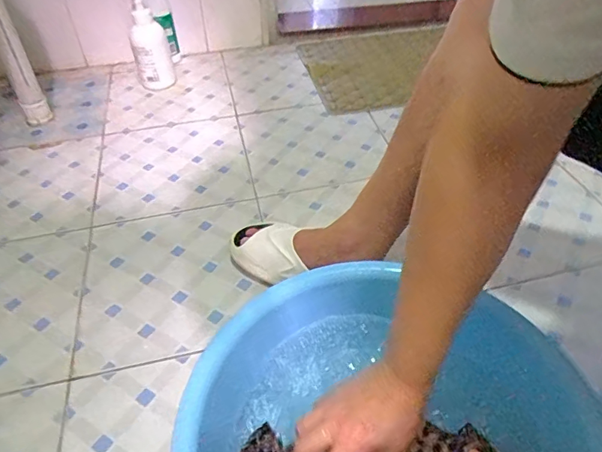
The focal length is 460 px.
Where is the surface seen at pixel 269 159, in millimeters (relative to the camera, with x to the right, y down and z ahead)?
(-65, -137, 951)

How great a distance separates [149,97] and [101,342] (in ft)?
2.320

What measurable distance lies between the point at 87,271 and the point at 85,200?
0.194 metres

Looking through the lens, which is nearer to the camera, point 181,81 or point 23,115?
point 23,115

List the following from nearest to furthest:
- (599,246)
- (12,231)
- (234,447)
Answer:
(234,447), (599,246), (12,231)

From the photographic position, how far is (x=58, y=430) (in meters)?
0.558

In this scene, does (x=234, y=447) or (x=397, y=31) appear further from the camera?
(x=397, y=31)

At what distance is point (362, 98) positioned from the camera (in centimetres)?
110.7

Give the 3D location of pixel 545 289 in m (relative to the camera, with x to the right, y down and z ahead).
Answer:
(0.364, 0.095, 0.685)

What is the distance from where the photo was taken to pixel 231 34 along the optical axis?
1306mm

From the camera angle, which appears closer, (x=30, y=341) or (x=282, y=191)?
(x=30, y=341)

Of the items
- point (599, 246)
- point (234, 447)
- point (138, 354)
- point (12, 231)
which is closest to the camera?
point (234, 447)

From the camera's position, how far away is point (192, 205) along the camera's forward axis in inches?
33.58

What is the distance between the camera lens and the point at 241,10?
4.235 feet

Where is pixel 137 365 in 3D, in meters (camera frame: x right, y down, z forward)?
(-0.221, 0.188, 0.620)

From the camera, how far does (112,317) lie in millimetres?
677

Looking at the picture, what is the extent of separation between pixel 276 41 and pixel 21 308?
992mm

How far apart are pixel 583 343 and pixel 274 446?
0.440 metres

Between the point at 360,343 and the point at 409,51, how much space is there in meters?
1.007

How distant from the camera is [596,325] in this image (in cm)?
64.7

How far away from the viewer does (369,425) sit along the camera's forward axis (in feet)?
1.394

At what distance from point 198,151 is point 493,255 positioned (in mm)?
726

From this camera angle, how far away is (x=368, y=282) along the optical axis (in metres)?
0.555
